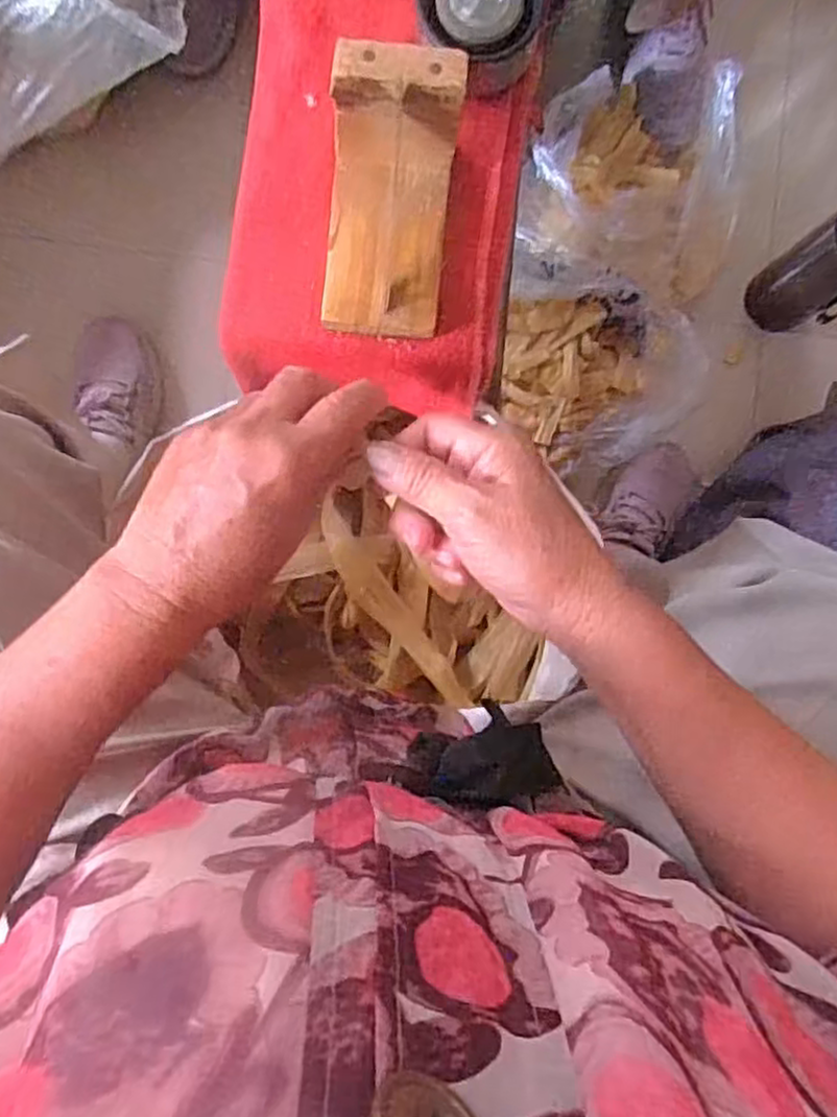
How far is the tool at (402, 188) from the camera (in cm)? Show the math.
Opposite edges: (402, 43), (376, 336)
Real size across the line of sight ≈ 14.0 cm
Size in pixels = √((402 - 376)² + (336 - 43)²) = 294 px
Focal length ≈ 740 px
Depth = focal length × real size / size in pixels = 740 × 14.0 / 294 = 35.2 cm
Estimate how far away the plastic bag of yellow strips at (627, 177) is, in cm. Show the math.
Opposite edges: (688, 10), (688, 303)
Real size across the line of sight ≈ 29.5 cm
Size in pixels = 303 - 10 = 293 px
Depth = focal length × real size / size in pixels = 740 × 29.5 / 293 = 74.5 cm
